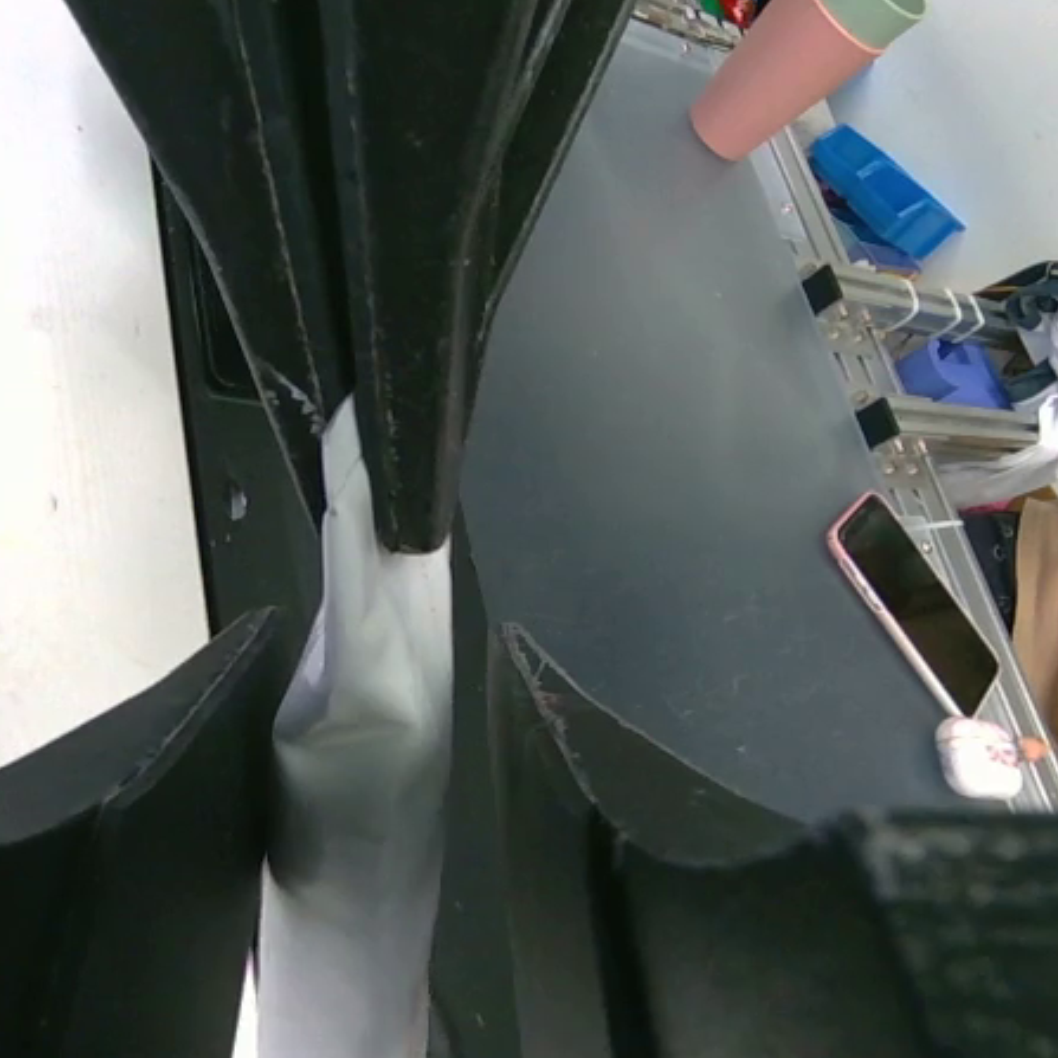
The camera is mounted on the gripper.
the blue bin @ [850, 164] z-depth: 7.1 feet
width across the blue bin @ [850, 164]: 0.5 feet
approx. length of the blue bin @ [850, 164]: 1.2 feet
